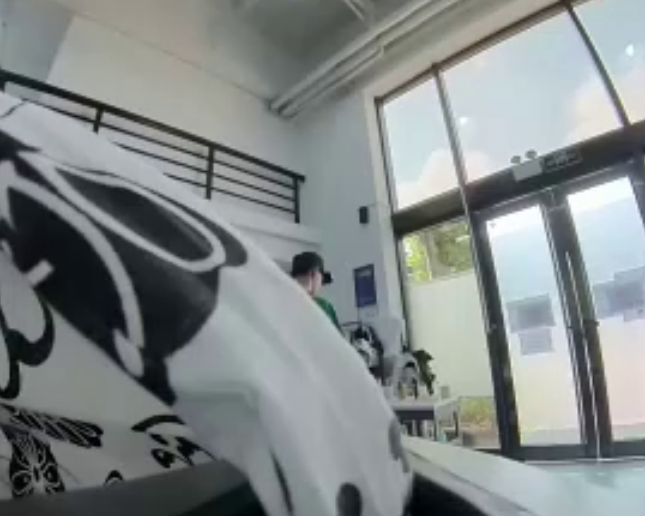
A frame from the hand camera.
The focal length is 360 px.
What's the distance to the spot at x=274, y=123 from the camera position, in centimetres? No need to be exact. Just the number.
497
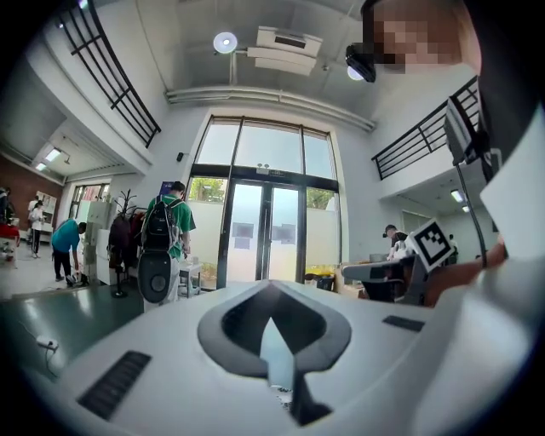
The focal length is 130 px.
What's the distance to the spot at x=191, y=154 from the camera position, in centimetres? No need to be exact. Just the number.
235
